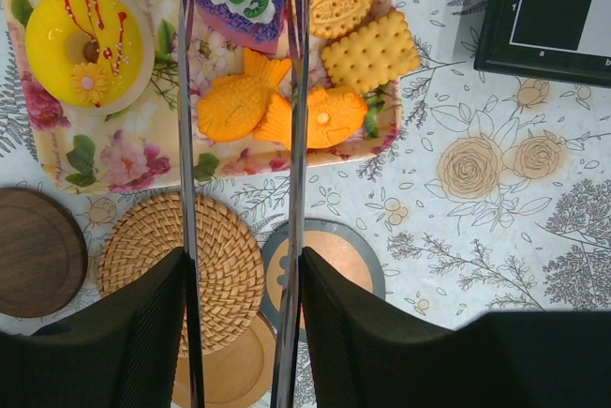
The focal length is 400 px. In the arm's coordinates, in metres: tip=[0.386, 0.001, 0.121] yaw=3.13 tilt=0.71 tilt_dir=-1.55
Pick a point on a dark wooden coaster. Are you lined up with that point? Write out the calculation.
Dark wooden coaster: pixel (19, 247)
Spot straight below the gripper: (252, 201)
Gap right in the picture ≈ -0.151 m
Gap up in the picture ≈ -0.031 m
Picture right, in the arm's axes = (cos(yaw), sin(yaw)) = (cos(3.13), sin(3.13)) = (-1.000, 0.012)
Picture up, in the arm's axes = (-sin(yaw), cos(yaw)) = (-0.012, -1.000)
Move = gap right × picture right + gap up × picture up = -0.151 × (-1.000, 0.012) + (-0.031) × (-0.012, -1.000) = (0.151, 0.029) m
Goal = tip + move = (0.386, 0.001) + (0.151, 0.029) = (0.537, 0.030) m
Length of the move = √(0.151² + 0.029²) = 0.154 m
Lined up (within 0.02 m)? 0.154 ≥ 0.02, so no
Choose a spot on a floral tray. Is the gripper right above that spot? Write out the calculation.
Floral tray: pixel (107, 154)
Spot straight below the gripper: (252, 201)
Gap right in the picture ≈ -0.090 m
Gap up in the picture ≈ 0.029 m
Picture right, in the arm's axes = (cos(yaw), sin(yaw)) = (cos(3.13), sin(3.13)) = (-1.000, 0.012)
Picture up, in the arm's axes = (-sin(yaw), cos(yaw)) = (-0.012, -1.000)
Move = gap right × picture right + gap up × picture up = -0.090 × (-1.000, 0.012) + 0.029 × (-0.012, -1.000) = (0.090, -0.030) m
Goal = tip + move = (0.386, 0.001) + (0.090, -0.030) = (0.476, -0.029) m
Length of the move = √(0.090² + (-0.030)²) = 0.095 m
Lined up (within 0.02 m)? 0.095 ≥ 0.02, so no
